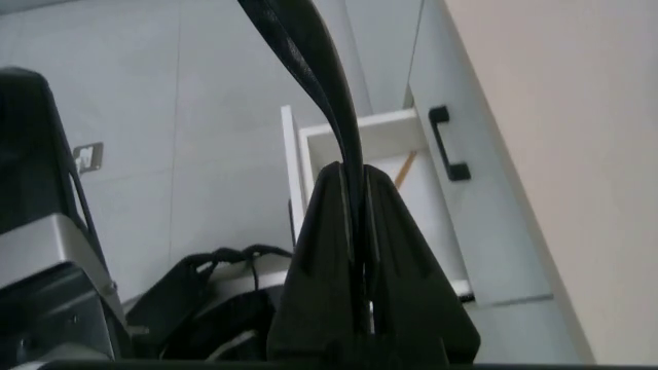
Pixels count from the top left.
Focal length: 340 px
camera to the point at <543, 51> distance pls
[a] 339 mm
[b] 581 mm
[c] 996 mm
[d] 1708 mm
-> [a]
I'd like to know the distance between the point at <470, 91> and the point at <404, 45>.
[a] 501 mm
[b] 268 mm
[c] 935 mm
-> [b]
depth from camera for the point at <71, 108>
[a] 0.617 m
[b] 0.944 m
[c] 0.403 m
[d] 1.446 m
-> [d]
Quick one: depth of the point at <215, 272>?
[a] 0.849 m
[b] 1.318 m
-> [a]
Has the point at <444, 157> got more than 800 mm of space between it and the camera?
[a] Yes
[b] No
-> [b]
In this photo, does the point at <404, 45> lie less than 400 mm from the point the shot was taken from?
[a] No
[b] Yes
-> [a]
